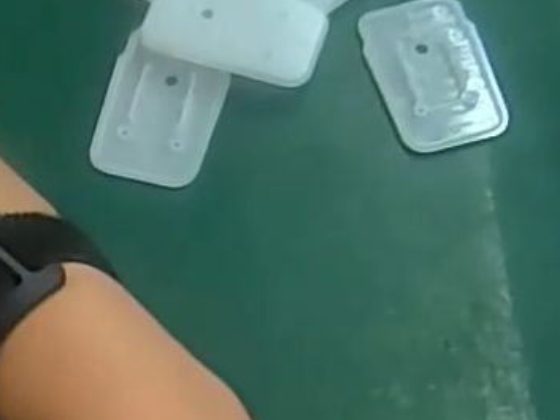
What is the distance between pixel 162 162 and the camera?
36.3 centimetres

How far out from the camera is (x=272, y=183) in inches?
14.19

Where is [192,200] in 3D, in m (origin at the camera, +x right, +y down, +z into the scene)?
(-0.033, -0.004, 0.356)

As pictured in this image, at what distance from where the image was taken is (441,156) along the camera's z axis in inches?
14.51

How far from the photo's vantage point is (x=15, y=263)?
0.789ft

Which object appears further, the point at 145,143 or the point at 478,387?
the point at 145,143

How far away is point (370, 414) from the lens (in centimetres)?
32.2

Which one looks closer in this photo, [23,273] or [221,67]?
[23,273]

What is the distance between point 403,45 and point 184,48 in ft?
0.286

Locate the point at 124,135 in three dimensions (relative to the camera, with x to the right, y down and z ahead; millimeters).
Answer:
(-60, -29, 367)

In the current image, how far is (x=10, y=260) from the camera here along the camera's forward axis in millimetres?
241

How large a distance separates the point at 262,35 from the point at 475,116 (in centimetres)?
8.9

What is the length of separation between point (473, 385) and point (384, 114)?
0.366 ft

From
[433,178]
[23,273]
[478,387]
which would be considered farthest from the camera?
[433,178]

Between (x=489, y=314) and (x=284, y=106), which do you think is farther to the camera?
(x=284, y=106)

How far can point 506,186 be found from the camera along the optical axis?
360 mm

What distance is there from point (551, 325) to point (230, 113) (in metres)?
0.144

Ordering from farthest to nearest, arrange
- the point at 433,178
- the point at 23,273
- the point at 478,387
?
the point at 433,178, the point at 478,387, the point at 23,273

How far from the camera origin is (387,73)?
1.239ft

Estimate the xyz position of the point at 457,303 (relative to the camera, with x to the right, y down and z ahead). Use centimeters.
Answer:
(6.3, 3.3, 34.2)

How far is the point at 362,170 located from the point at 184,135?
0.227ft

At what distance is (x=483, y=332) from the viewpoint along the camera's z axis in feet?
1.106

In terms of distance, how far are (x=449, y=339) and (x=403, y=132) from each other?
8.4 centimetres
